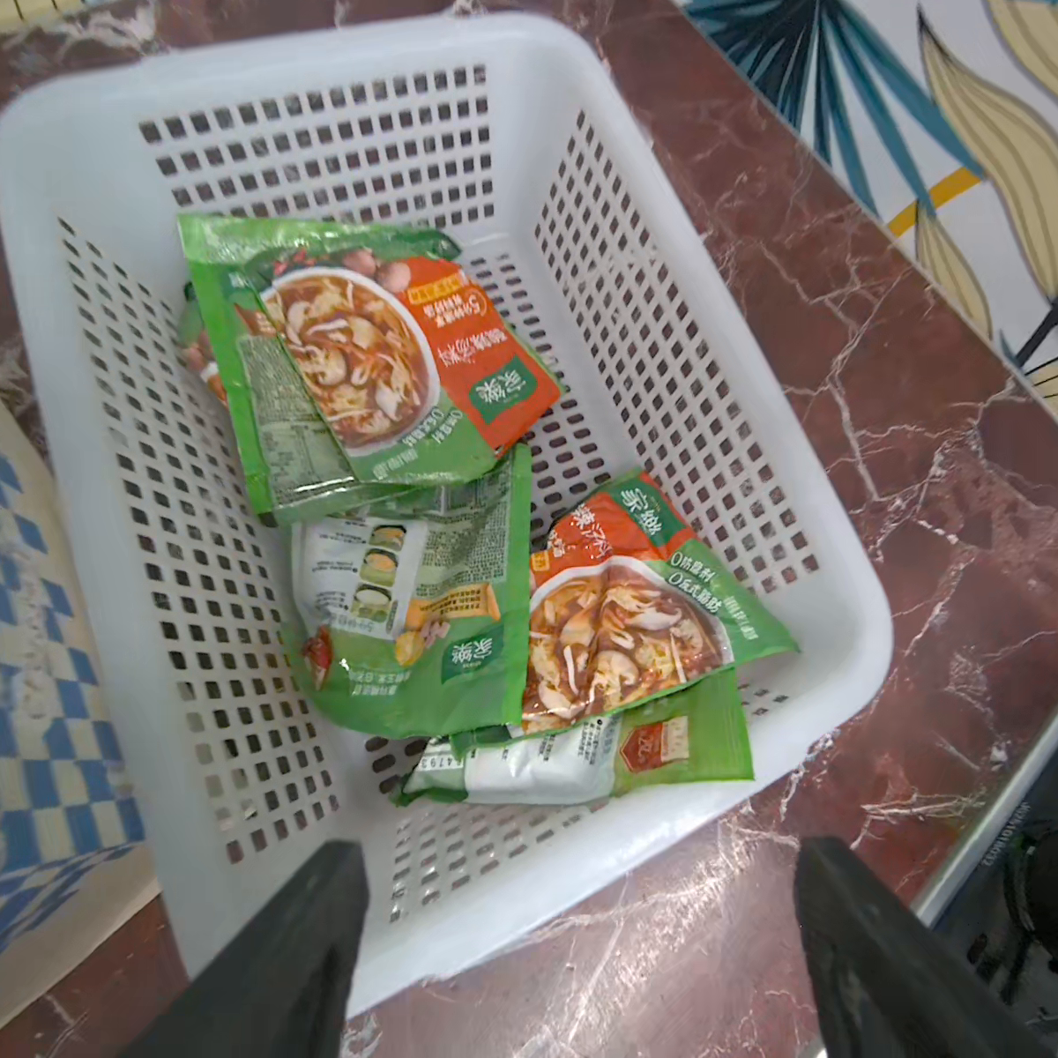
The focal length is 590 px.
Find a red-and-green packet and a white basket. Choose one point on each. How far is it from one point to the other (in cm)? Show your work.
Red-and-green packet: at (633, 603), depth ≈ 27.6 cm
White basket: at (302, 55), depth ≈ 27.1 cm
Offset across the image ≈ 28.1 cm
Depth offset = 27.6 − 27.1 = 0.5 cm
Straight-line distance = √(offset across the image² + depth offset²) = √(28.1² + 0.5²) = 28.1 cm
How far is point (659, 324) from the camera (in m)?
0.301
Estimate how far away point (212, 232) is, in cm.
29.5
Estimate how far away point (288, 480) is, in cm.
27.8
